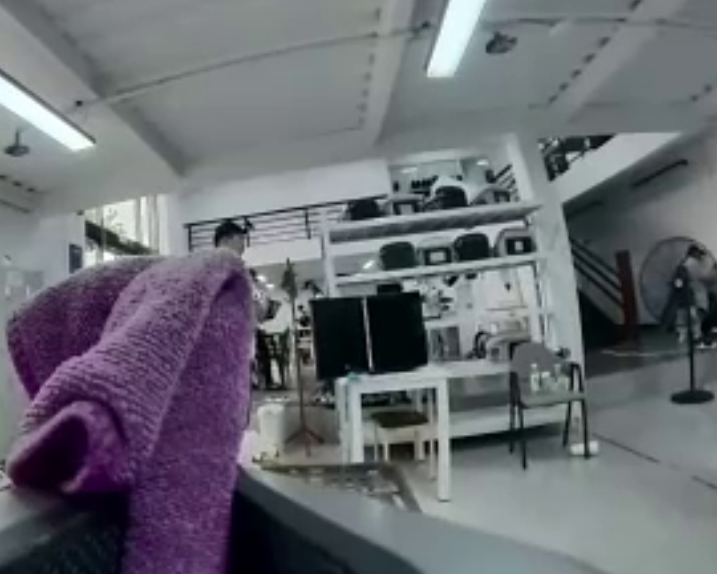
Depth reading at the spot at pixel (264, 110) (m)?
3.24 metres

Depth reading at the spot at pixel (150, 65) (m)?
2.22 metres

Depth reading at the spot at pixel (513, 94) (m)?
3.77 metres

Depth reading at the spot at pixel (505, 357) (m)?
3.55 metres

